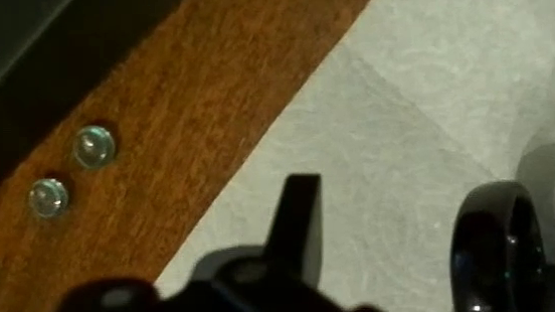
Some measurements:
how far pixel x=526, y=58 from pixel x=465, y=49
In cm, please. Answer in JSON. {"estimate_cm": 2.2}
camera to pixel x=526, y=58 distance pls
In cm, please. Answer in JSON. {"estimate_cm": 24.6}
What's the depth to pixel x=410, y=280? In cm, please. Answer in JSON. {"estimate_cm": 28.1}
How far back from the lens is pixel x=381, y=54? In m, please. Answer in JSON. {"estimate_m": 0.269}
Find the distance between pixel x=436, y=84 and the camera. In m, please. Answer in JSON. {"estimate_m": 0.262}
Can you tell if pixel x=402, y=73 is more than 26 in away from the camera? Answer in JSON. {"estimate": false}
